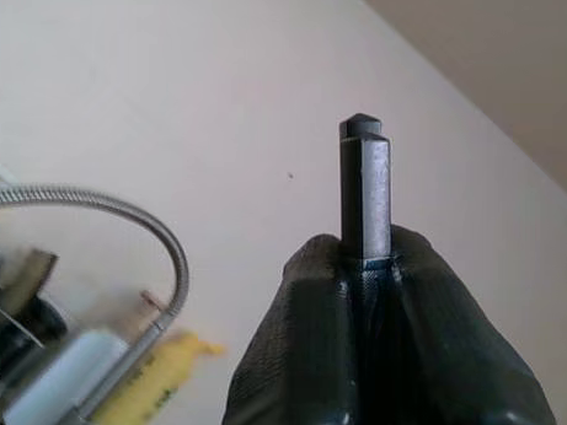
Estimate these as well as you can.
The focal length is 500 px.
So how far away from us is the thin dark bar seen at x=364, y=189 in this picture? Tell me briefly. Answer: Close to 8.0 centimeters.
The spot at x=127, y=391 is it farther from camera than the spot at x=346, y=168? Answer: yep
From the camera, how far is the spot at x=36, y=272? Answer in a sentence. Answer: It's 53.1 centimeters away.
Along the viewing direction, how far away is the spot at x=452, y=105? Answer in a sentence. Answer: The depth is 78.7 centimeters.
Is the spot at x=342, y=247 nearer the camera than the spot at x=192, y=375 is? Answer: yep
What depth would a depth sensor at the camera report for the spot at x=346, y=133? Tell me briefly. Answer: About 8.4 centimeters.
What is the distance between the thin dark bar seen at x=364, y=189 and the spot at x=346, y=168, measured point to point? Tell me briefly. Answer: Straight line: 0.5 centimeters.
